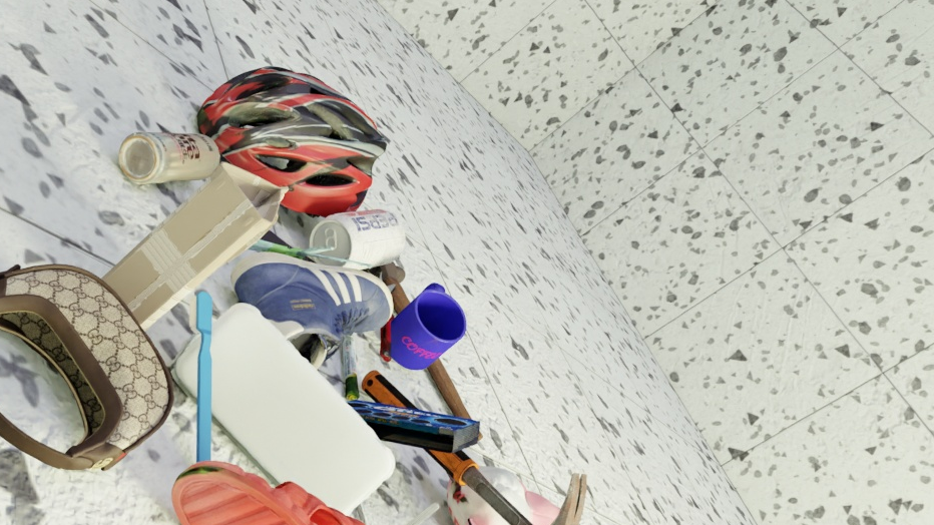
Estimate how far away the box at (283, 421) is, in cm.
85.4
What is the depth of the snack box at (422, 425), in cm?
95.9
